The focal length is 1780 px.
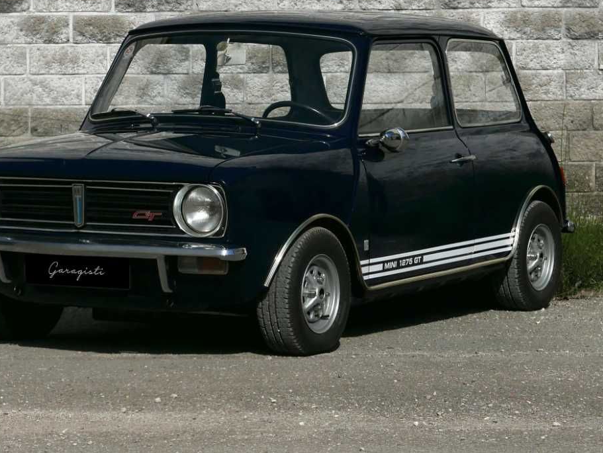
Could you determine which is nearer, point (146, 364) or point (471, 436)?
point (471, 436)

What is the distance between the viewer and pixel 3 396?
738 centimetres

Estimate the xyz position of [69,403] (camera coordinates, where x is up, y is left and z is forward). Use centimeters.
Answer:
(-72, 94, 721)

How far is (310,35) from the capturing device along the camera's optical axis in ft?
30.3

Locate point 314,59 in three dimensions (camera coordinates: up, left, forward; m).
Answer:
(0.86, -0.07, 9.16)

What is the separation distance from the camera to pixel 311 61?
915 cm

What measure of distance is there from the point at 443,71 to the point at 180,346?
89.0 inches

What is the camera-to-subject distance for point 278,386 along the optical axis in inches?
298

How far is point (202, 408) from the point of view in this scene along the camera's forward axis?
7086 mm

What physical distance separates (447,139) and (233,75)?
1.25 m

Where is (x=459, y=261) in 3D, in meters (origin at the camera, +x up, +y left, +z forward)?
(-0.19, -0.85, 9.55)

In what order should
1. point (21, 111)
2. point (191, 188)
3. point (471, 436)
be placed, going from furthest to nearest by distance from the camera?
1. point (21, 111)
2. point (191, 188)
3. point (471, 436)

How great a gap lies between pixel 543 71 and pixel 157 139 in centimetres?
495

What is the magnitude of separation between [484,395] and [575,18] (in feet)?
19.9

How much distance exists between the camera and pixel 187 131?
8.93 meters

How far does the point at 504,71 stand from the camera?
1051cm

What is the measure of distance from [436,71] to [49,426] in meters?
3.87

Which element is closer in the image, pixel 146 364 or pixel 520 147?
pixel 146 364

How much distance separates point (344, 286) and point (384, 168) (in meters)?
0.73

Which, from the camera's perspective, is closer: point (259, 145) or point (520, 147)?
point (259, 145)

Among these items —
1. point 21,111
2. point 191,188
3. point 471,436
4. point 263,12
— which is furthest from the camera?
point 21,111

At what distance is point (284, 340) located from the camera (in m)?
8.26

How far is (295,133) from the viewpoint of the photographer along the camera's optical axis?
29.0 feet
